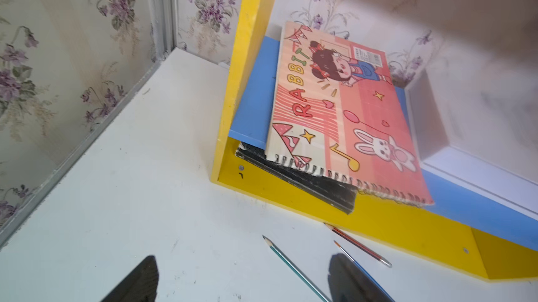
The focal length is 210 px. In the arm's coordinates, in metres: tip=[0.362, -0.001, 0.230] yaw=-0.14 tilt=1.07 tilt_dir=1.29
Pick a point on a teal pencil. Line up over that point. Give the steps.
Teal pencil: pixel (324, 298)
Going straight down, the gripper lands at: (205, 283)
Gap right in the picture ≈ 0.167 m
Gap up in the picture ≈ -0.017 m
Picture right, in the arm's axes = (cos(yaw), sin(yaw)) = (cos(-0.14), sin(-0.14)) = (0.990, -0.140)
Picture up, in the arm's axes = (-sin(yaw), cos(yaw)) = (0.140, 0.990)
Move = gap right × picture right + gap up × picture up = 0.167 × (0.990, -0.140) + (-0.017) × (0.140, 0.990) = (0.163, -0.040) m
New position = tip + move = (0.362, -0.001) + (0.163, -0.040) = (0.525, -0.041) m
Distance to move = √(0.163² + (-0.040)²) = 0.168 m
Lined up to begin with (within 0.02 m)? 0.168 ≥ 0.02, so no
